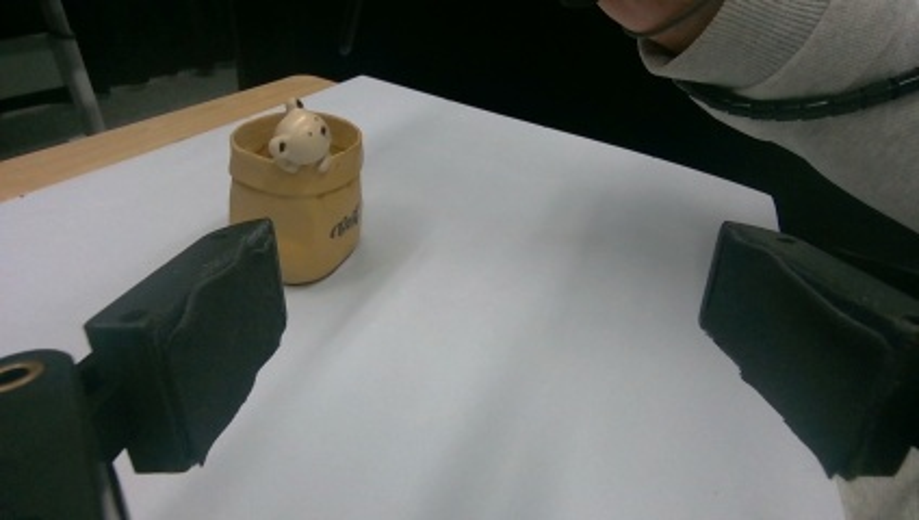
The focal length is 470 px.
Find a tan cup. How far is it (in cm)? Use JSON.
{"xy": [308, 200], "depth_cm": 25.2}
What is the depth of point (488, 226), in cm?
36.9
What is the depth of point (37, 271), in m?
0.262
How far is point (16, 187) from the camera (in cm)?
35.4
